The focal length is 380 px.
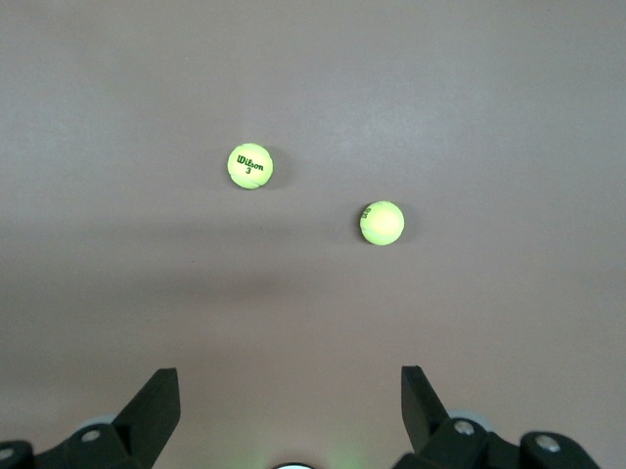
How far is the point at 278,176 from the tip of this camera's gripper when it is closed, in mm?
485

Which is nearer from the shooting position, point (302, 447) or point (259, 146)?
point (259, 146)

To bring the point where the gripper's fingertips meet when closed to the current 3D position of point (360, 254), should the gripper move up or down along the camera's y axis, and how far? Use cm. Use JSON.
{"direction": "up", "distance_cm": 2.8}

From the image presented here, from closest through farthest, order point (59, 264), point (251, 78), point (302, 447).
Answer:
point (251, 78), point (59, 264), point (302, 447)

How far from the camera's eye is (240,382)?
685mm

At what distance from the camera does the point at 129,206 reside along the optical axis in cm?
62.9

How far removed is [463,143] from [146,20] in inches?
20.99

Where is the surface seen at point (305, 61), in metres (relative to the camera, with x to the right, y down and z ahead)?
(-0.015, -0.274, 0.588)

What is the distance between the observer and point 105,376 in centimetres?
68.4

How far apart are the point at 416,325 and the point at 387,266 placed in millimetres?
121

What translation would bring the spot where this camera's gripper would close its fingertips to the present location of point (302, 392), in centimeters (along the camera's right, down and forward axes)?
(-1.2, 22.6, 52.5)

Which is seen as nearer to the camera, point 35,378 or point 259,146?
point 259,146

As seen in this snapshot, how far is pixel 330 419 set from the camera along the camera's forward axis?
69.8 centimetres

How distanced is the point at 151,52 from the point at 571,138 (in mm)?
685

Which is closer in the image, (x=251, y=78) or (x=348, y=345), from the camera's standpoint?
(x=251, y=78)

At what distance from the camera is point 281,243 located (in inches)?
25.19

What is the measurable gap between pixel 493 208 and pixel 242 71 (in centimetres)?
46.5

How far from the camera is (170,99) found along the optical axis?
599 mm

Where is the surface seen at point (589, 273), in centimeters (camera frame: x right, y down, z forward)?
(47.3, 6.4, 64.6)

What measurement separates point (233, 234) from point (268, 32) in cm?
32.4

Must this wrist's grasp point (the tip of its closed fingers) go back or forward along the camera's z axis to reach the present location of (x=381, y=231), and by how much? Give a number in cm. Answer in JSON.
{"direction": "forward", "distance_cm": 41.0}

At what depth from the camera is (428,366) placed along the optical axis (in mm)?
679

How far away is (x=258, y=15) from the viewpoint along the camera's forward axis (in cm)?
57.6

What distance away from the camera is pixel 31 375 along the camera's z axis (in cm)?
68.3

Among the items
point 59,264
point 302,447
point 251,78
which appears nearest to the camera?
point 251,78

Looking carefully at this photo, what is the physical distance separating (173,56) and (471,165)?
506mm

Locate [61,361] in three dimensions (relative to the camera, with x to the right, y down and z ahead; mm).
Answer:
(-460, 227, 679)
